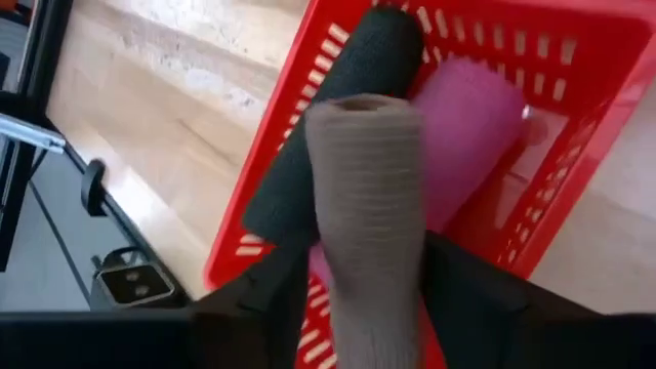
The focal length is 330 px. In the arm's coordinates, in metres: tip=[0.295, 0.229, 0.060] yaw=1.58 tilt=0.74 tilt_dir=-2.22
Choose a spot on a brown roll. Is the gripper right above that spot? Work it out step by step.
Brown roll: pixel (366, 195)
Where the gripper would land: (361, 242)
Gap right in the picture ~ 0.016 m
Gap up in the picture ~ 0.014 m
Picture right, in the arm's axes = (cos(yaw), sin(yaw)) = (cos(1.58), sin(1.58)) = (-0.009, 1.000)
Picture up, in the arm's axes = (-sin(yaw), cos(yaw)) = (-1.000, -0.009)
Move = gap right * picture right + gap up * picture up = 0.016 * (-0.009, 1.000) + 0.014 * (-1.000, -0.009) = (-0.014, 0.016) m
Goal = tip + move = (0.295, 0.229) + (-0.014, 0.016) = (0.281, 0.245) m
Length of the move = sqrt((-0.014)**2 + 0.016**2) = 0.021 m
Lined up (within 0.02 m)? 0.021 >= 0.02, so no
